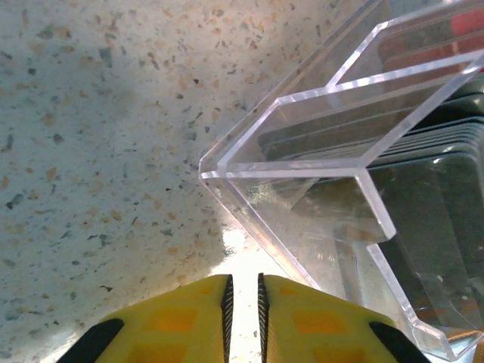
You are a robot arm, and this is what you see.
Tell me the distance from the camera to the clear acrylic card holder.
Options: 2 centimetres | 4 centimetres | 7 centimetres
7 centimetres
